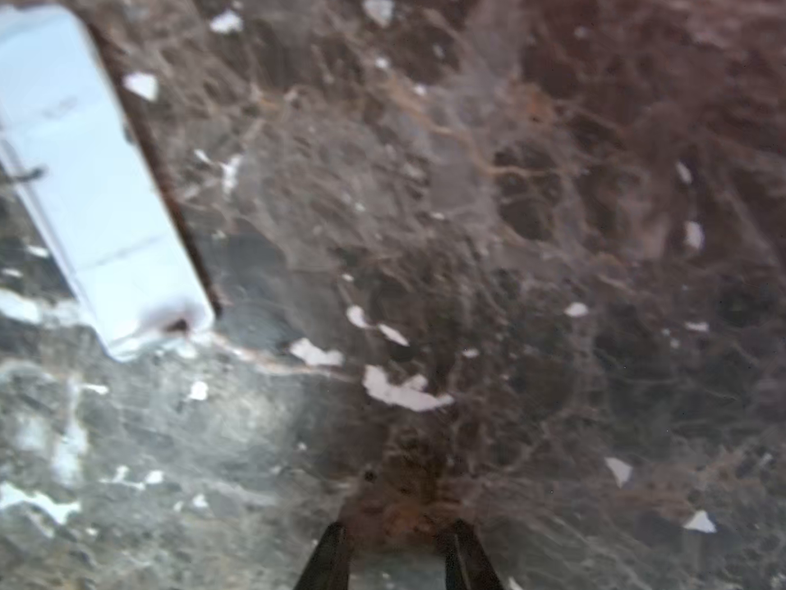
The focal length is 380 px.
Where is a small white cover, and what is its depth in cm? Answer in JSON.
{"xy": [28, 72], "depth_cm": 7.1}
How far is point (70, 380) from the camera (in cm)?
8.6
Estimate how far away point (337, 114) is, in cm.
7.6
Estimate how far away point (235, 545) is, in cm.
9.6
